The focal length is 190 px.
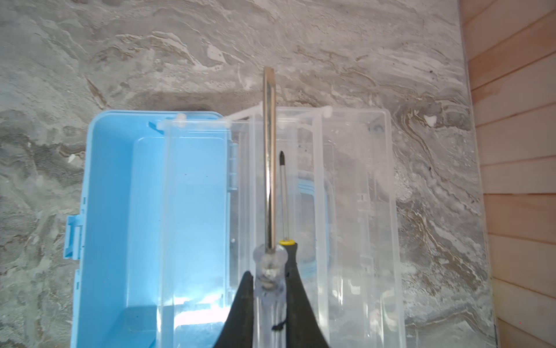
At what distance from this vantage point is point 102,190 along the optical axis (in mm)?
225

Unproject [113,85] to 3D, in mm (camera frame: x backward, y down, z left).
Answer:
(-293, -120, 227)

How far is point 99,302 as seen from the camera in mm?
219

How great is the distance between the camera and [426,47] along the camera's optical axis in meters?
0.33

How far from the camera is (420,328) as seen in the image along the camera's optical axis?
0.921 ft

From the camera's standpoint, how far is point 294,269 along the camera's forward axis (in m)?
0.09

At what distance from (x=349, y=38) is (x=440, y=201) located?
0.28 metres

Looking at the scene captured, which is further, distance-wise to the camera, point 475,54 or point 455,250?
point 475,54

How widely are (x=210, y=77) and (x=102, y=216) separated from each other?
0.743 ft

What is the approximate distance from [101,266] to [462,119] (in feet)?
1.81

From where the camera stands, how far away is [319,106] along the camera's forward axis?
0.31 m

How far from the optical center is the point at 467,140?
313 mm

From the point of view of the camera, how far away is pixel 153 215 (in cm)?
27.5

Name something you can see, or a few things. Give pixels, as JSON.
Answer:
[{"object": "flat-blade screwdriver", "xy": [268, 151]}]

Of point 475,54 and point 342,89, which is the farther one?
point 475,54

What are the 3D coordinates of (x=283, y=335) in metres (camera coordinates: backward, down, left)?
(-0.061, 0.048, -0.006)

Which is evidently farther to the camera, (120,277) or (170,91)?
(170,91)

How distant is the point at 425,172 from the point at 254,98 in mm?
289
